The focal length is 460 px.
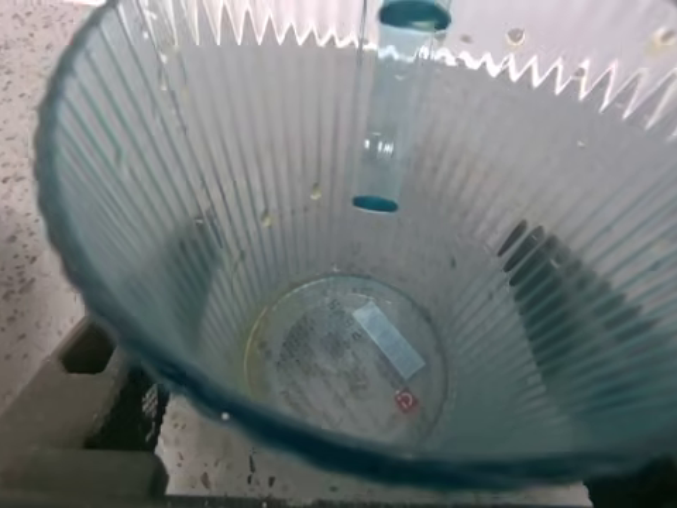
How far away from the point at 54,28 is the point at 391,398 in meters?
0.239

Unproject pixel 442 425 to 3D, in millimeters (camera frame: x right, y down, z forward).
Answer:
(31, 52, 139)

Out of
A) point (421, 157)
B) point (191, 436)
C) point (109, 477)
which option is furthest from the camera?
point (421, 157)

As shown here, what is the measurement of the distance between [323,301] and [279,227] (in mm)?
29

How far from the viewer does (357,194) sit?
0.158 m

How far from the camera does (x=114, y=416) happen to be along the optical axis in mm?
72

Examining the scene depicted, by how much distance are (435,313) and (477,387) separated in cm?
2.8

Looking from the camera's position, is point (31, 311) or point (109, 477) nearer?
point (109, 477)

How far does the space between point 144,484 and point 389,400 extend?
0.093 m

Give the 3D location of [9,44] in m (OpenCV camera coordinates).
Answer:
(-0.161, -0.102, 0.215)

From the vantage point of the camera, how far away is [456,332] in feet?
0.495

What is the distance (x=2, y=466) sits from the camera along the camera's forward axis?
0.059 metres

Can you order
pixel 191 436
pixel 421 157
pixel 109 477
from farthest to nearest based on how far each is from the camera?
pixel 421 157 → pixel 191 436 → pixel 109 477

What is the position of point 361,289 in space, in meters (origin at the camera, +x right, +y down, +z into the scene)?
(0.008, 0.012, 0.159)

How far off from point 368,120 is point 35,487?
0.127 meters

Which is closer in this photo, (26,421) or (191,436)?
(26,421)

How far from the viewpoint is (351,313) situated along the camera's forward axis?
0.155m

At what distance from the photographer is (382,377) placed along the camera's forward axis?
0.145 metres

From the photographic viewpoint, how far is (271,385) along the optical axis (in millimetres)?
142

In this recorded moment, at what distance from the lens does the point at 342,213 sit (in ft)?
0.520

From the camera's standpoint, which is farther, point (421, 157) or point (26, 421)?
point (421, 157)

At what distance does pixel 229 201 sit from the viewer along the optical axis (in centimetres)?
13.7

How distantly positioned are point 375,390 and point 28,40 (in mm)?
234
